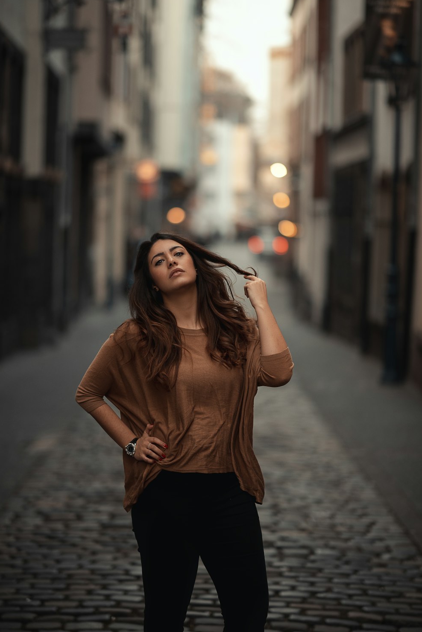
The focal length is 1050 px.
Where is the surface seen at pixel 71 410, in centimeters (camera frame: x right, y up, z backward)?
(-157, -107, -1184)

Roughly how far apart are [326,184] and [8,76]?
10161mm

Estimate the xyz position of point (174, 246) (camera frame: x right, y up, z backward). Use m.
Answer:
(-0.13, 0.24, -3.69)

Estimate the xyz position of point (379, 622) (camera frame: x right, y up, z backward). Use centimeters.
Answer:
(81, -148, -507)

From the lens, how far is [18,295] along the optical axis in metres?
18.1

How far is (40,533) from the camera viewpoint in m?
6.64

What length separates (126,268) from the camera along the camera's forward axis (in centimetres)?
3228

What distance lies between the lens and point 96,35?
79.3 ft

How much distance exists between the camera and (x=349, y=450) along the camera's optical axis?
9.70 metres

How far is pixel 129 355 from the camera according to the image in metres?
3.63

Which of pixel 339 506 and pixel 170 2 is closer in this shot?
pixel 339 506

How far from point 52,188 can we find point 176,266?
1769cm

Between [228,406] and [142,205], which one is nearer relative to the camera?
[228,406]

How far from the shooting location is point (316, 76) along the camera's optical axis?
1078 inches

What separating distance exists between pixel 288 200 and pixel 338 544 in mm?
30647

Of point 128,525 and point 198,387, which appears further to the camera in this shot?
point 128,525

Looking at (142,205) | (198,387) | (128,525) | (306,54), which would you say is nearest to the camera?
(198,387)

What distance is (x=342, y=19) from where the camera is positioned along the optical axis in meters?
22.8

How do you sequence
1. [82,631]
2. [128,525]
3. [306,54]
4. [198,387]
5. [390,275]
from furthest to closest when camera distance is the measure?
[306,54], [390,275], [128,525], [82,631], [198,387]

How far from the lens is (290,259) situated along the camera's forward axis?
42.3 meters

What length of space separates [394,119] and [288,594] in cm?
1273

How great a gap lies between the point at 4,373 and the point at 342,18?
1218cm

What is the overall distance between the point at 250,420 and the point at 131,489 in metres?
0.47
